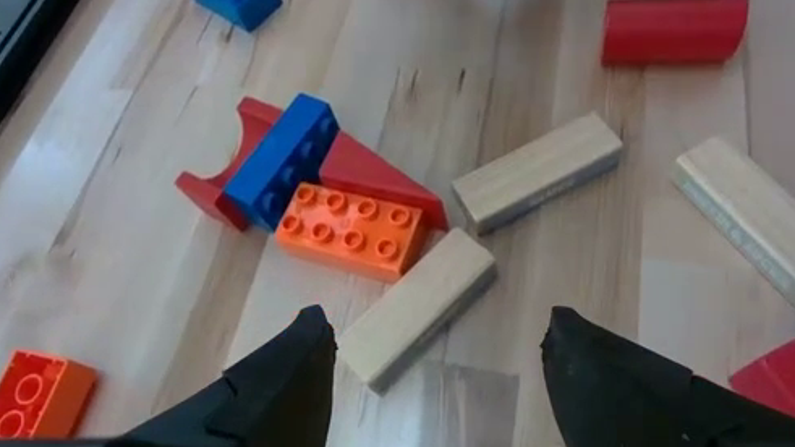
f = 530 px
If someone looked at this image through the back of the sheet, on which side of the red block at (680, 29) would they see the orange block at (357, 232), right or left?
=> Right
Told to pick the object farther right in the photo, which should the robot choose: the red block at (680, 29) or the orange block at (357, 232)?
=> The red block
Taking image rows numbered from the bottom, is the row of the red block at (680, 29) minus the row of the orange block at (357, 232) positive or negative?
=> Positive
